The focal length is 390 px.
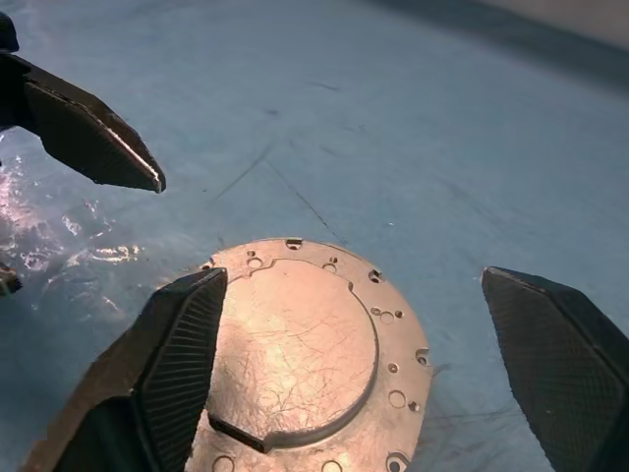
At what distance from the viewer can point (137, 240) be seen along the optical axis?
223mm

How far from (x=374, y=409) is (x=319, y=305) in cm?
3.5

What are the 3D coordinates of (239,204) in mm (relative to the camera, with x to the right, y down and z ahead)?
(-45, -22, 247)

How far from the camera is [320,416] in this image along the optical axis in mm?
105

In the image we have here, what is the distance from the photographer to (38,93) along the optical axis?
0.124 metres

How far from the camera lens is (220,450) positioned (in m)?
0.102

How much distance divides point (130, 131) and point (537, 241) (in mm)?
225

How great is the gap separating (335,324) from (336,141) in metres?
0.203

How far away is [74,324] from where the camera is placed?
185 millimetres

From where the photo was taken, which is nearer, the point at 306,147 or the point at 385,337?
the point at 385,337

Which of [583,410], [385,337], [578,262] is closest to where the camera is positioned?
[583,410]

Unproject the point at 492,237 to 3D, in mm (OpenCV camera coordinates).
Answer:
(110, 0, 231)

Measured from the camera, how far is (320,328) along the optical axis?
0.121 m

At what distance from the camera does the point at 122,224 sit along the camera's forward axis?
23.1 centimetres

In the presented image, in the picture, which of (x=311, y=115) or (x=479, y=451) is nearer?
(x=479, y=451)

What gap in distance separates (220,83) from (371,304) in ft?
0.976

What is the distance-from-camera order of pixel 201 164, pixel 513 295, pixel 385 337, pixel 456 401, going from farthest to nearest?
1. pixel 201 164
2. pixel 456 401
3. pixel 385 337
4. pixel 513 295

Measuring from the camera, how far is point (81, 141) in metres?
0.128

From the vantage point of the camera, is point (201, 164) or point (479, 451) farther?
point (201, 164)

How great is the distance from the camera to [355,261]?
6.04 inches

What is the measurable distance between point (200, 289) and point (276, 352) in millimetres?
42

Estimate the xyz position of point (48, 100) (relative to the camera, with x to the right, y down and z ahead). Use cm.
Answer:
(-8.5, -4.5, 12.5)

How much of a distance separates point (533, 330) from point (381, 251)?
0.142m
